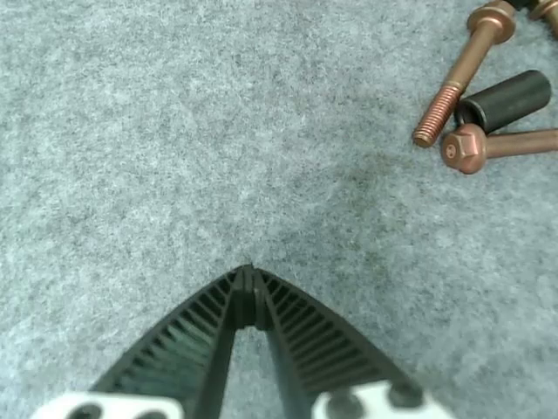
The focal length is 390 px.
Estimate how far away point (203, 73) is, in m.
0.181
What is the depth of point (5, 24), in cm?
18.6
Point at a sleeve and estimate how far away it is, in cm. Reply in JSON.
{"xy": [506, 98], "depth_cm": 16.2}
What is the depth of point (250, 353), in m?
0.147
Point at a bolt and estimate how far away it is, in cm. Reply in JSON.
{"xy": [462, 73], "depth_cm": 17.4}
